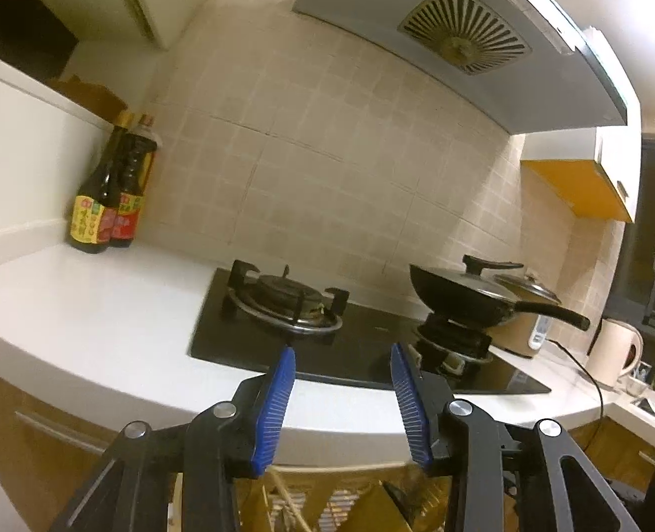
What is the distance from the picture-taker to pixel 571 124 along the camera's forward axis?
667 millimetres

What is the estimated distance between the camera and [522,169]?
99.3cm

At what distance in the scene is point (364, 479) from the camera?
0.170 metres

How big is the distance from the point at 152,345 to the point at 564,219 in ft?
5.202

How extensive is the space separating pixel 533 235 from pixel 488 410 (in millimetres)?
999

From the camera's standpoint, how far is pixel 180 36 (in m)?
0.597

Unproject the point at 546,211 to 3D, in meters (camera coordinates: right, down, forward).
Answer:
(0.948, -0.248, 1.076)

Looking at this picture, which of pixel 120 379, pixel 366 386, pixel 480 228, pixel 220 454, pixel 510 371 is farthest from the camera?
pixel 480 228

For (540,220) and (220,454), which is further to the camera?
(540,220)

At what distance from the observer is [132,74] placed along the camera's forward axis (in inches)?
22.34

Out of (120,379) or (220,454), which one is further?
(120,379)

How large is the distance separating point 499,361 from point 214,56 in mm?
1097

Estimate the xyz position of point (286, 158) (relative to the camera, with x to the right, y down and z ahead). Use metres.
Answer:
(-0.110, -0.281, 0.765)

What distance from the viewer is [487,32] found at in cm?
51.0

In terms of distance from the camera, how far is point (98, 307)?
11.76 inches

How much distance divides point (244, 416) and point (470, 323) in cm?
64.8

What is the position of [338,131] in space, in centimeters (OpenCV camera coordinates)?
(2.7, -36.9, 78.7)

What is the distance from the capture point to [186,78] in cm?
63.9

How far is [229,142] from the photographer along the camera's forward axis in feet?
2.350

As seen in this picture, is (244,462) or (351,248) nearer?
(244,462)

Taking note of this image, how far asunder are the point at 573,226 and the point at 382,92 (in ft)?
3.821

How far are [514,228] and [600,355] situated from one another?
60.2 cm

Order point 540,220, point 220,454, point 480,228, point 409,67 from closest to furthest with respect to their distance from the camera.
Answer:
point 220,454 → point 409,67 → point 480,228 → point 540,220
